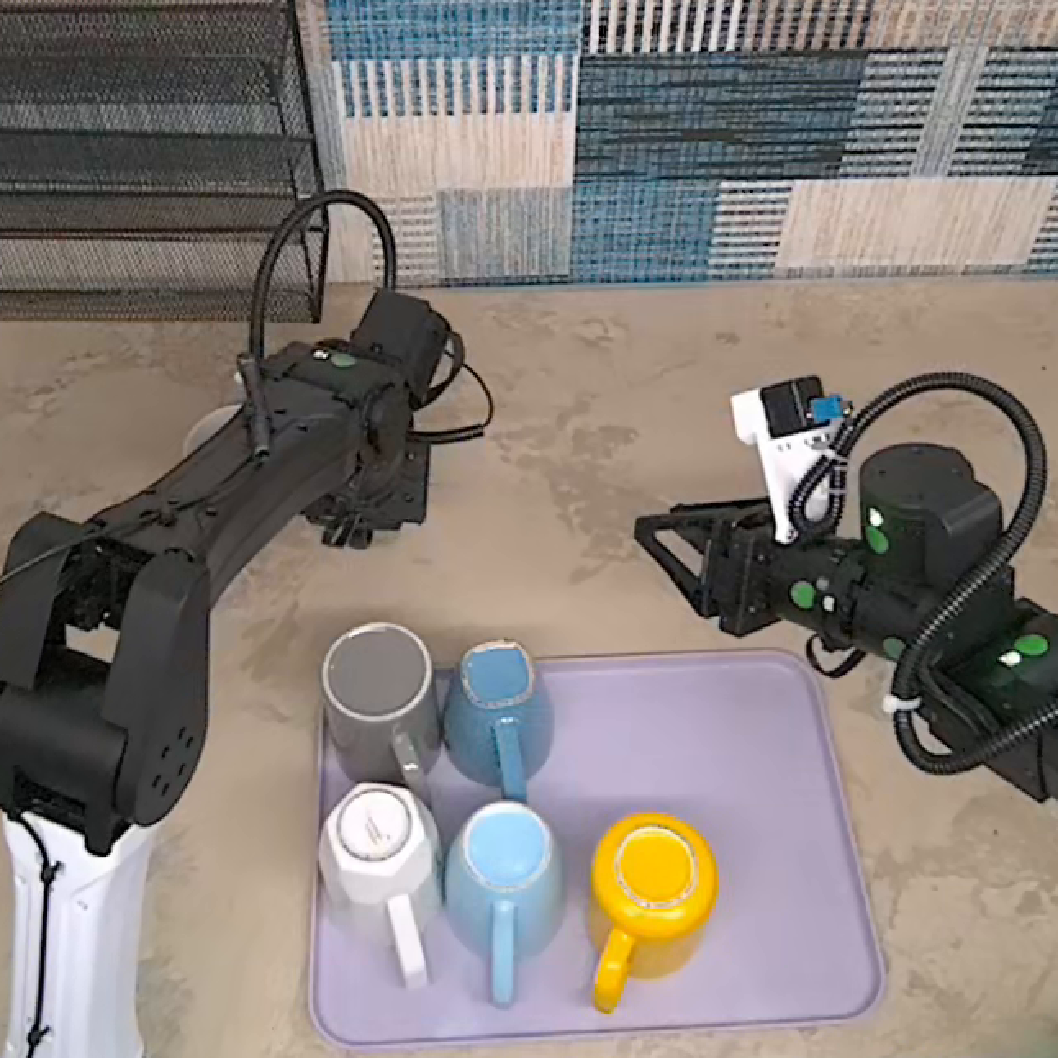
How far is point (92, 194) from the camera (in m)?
1.172
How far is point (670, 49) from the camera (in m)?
1.074
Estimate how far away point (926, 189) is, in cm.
119.6
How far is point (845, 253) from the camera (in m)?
1.259
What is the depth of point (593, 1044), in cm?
80.0
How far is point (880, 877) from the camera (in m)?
0.870
